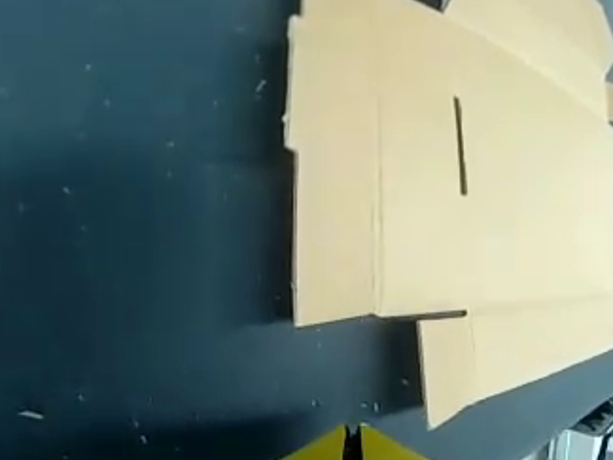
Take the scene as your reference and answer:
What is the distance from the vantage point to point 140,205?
101mm

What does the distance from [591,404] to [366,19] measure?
273 millimetres

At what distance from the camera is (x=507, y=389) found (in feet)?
0.496

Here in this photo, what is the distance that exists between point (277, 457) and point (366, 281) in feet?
0.206

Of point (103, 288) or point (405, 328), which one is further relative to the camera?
point (405, 328)

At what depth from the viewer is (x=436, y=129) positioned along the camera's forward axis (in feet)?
0.493

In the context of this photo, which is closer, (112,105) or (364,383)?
(112,105)

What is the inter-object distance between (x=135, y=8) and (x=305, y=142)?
7.2 centimetres

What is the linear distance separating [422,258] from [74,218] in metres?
0.115

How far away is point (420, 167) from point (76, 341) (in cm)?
12.7

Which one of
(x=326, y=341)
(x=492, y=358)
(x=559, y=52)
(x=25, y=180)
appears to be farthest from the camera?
(x=559, y=52)

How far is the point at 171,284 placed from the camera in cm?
10.2

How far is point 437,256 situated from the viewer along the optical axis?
0.471 ft

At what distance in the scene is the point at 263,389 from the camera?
11.0 cm

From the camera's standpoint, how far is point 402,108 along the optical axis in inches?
5.63

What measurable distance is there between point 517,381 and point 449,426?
0.042 m

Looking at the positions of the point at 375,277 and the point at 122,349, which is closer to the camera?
the point at 122,349

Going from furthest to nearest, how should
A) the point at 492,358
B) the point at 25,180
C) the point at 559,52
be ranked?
the point at 559,52
the point at 492,358
the point at 25,180

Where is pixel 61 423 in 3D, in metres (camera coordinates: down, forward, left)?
(0.048, 0.083, 0.068)

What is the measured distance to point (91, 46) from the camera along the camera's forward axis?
9.7 centimetres

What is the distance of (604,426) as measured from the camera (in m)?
1.100

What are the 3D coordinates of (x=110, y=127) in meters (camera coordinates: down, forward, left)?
(-0.030, 0.099, 0.054)

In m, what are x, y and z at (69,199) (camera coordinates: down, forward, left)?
(-0.010, 0.092, 0.063)
